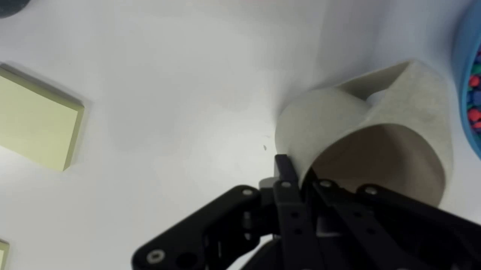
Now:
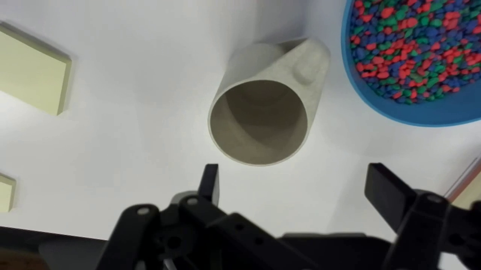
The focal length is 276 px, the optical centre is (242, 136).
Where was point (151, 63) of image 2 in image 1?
[182, 109]
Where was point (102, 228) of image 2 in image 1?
out of view
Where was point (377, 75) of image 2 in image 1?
out of view
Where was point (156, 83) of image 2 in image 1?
[186, 132]
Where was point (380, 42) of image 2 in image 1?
out of view
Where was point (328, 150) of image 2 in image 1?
hidden
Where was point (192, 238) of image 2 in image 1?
on the gripper
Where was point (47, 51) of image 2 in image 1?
[55, 97]
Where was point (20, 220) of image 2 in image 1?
out of view
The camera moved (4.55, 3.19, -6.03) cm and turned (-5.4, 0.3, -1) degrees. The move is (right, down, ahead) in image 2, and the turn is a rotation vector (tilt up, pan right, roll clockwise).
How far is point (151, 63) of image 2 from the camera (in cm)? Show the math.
Match in image 1: (182, 109)
Lens distortion: small
With the camera's turn undone = (182, 109) rotated by (5.4, -0.3, 1) degrees = (180, 81)
Parallax in x = 180 - 151 = 29 px
Pixels from centre = 180 - 242 = -62 px
Depth = (focal length * move right - pixels from centre * move ahead) / parallax = (276 * 4.55 - (-62) * (-6.03)) / 29 = (1255.8 - 373.86) / 29 = 881.94 / 29 = 30.4 cm
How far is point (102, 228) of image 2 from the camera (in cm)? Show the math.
Match in image 1: out of view, so can't triangulate
Depth ~ 49.3 cm
